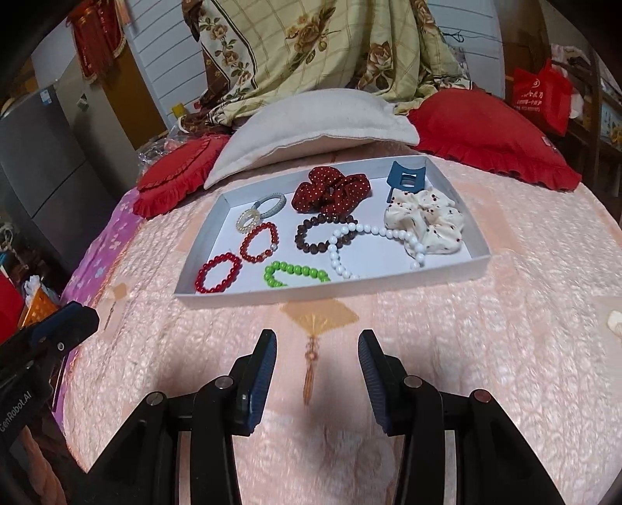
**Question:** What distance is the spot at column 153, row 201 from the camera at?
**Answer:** 46.4 cm.

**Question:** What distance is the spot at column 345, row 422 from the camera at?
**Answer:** 15.6 cm.

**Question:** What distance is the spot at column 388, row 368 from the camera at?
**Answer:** 8.5 cm.

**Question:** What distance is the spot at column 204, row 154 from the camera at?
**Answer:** 46.1 cm.

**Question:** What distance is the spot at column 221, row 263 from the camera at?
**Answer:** 30.2 cm.

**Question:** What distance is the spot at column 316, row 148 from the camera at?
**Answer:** 38.1 cm.

